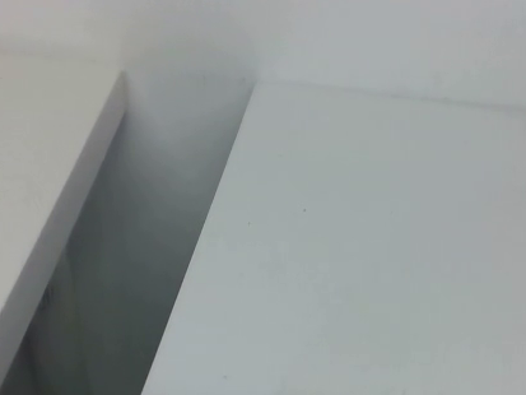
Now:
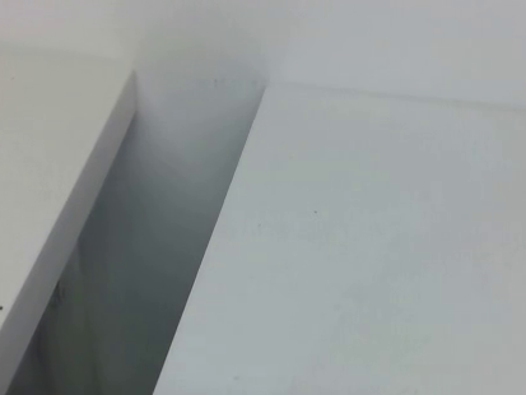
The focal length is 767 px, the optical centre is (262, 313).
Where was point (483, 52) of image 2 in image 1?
[473, 51]
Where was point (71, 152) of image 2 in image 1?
[60, 151]
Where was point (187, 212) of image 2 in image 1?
[178, 211]
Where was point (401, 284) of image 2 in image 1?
[391, 284]
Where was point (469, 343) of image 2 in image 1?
[458, 343]
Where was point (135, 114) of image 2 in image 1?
[125, 113]
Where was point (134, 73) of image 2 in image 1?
[123, 71]
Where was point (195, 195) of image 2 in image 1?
[185, 194]
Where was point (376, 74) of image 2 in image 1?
[366, 73]
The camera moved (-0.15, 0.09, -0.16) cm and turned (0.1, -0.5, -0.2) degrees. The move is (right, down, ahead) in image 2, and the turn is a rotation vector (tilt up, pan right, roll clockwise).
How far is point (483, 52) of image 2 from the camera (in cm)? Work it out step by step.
Same point in image 1: (473, 51)
Lens distortion: small
With the camera's turn undone = (473, 51) rotated by (-0.1, 0.5, 0.2) degrees = (481, 53)
Shift in x = 481 - 483 = -2 px, too small to triangulate
Depth by eye ~ 51.7 cm
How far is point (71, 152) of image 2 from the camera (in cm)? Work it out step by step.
Same point in image 1: (60, 151)
Lens distortion: small
With the camera's turn undone = (60, 151) rotated by (-0.1, 0.5, 0.2) degrees = (68, 152)
Shift in x = 68 - 71 = -3 px, too small to triangulate
Depth by eye ~ 47.5 cm
